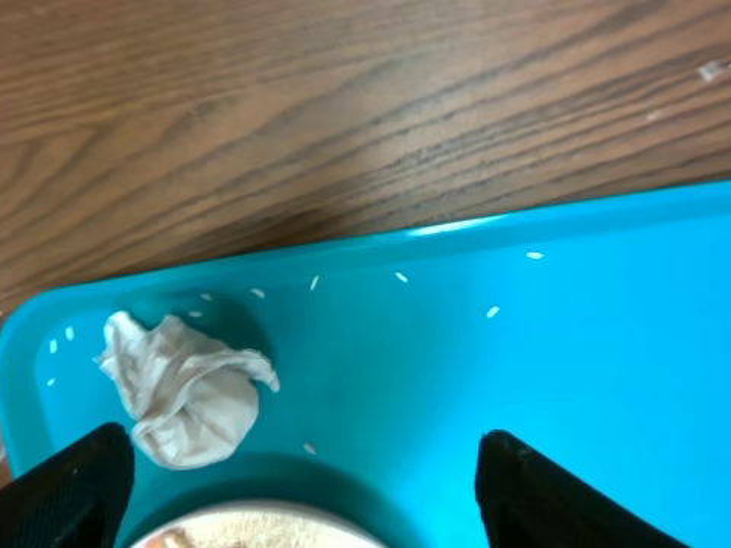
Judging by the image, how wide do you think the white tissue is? about 75 mm
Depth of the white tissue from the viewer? about 202 mm
